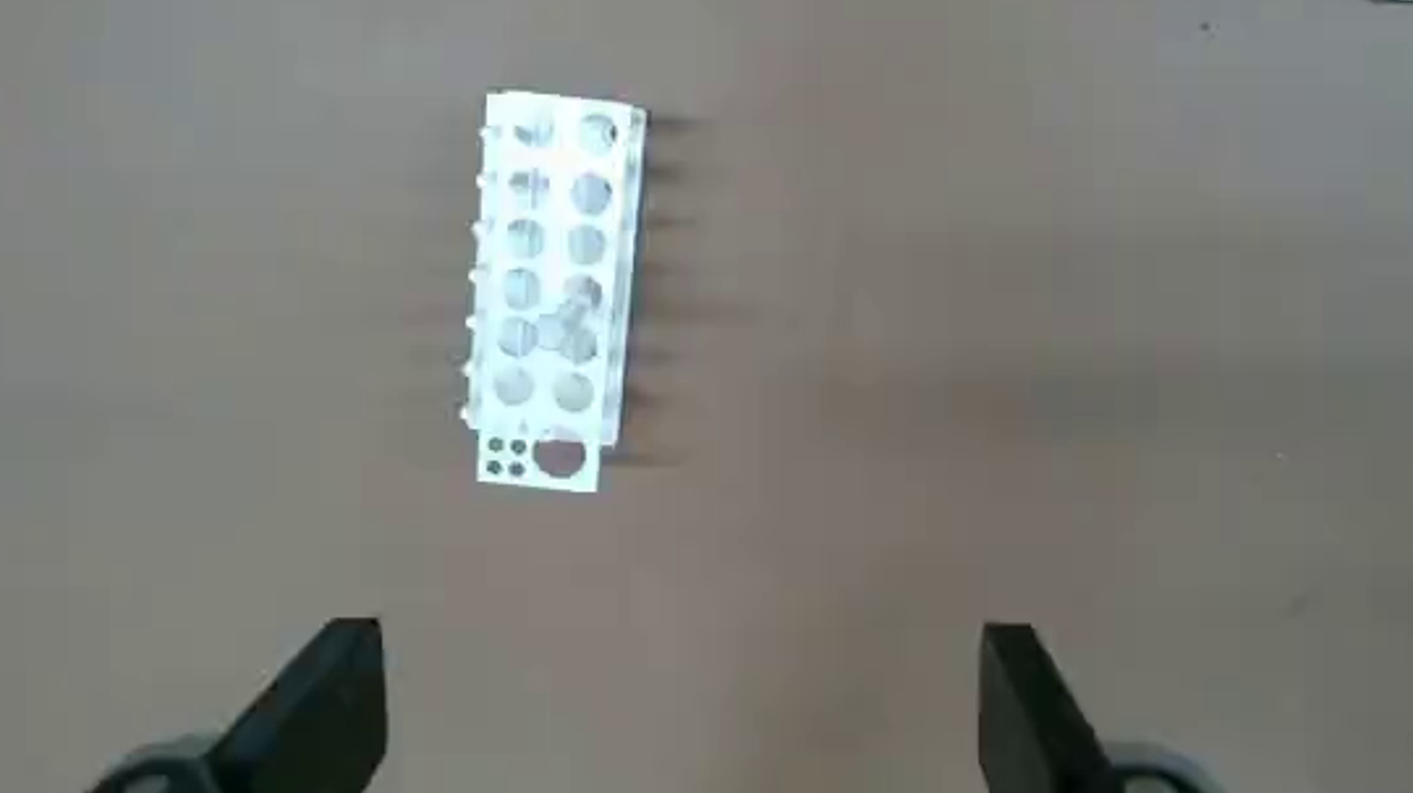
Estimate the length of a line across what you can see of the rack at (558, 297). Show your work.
True size ≈ 21.9 cm
Opposite edges: (538, 486), (568, 97)
Apparent size = √((568 − 538)² + (486 − 97)²) = 390 px
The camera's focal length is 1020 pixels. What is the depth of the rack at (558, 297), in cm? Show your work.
Distance from the camera = focal length × true size / apparent size = 1020 × 21.9 / 390 = 57.3 cm
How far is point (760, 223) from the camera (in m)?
0.656
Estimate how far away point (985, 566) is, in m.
0.694
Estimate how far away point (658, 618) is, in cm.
70.0
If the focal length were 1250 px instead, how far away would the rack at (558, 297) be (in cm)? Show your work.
Distance from the camera = focal length × true size / apparent size = 1250 × 21.9 / 390 = 70.2 cm
